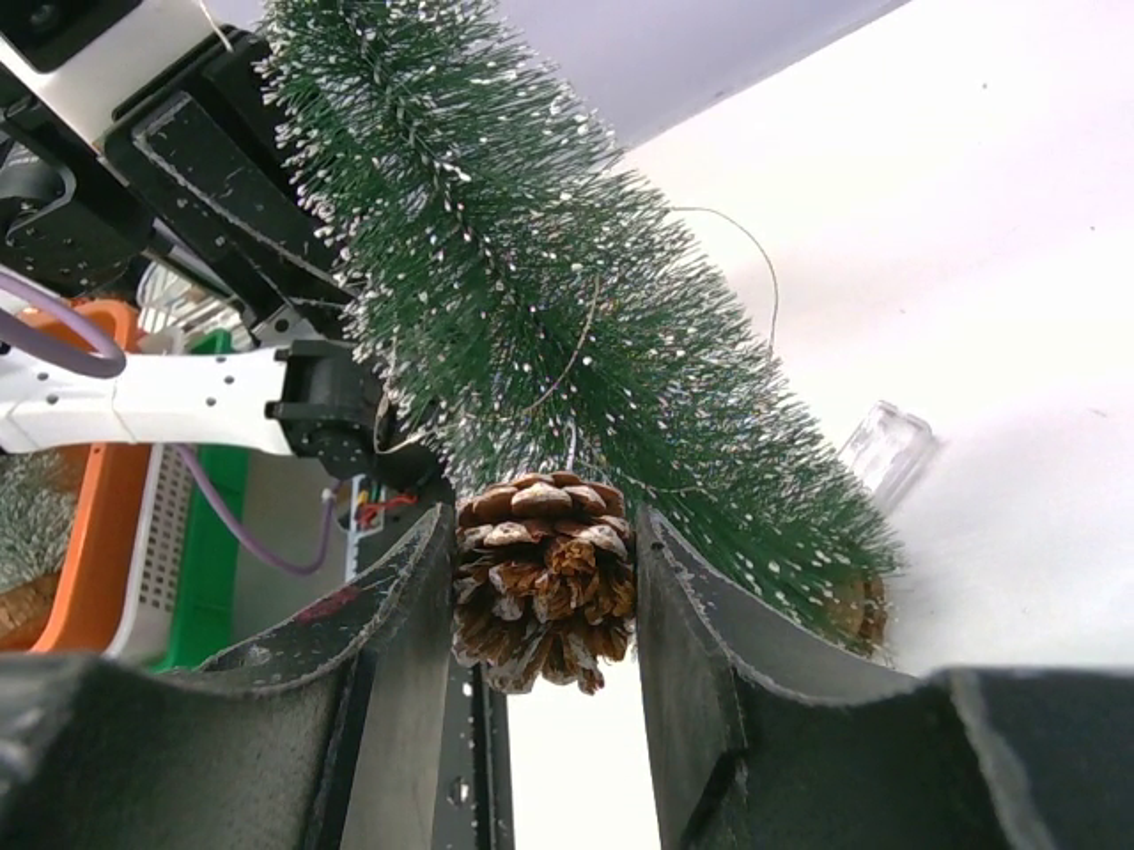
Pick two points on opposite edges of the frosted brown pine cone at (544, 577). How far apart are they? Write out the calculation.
True size ≈ 4.0 cm
Edge pixels: (544, 473), (544, 679)
Size in the image = 679 - 473 = 206 px
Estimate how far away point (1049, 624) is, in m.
0.336
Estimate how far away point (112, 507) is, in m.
0.567
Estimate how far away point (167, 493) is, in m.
0.616
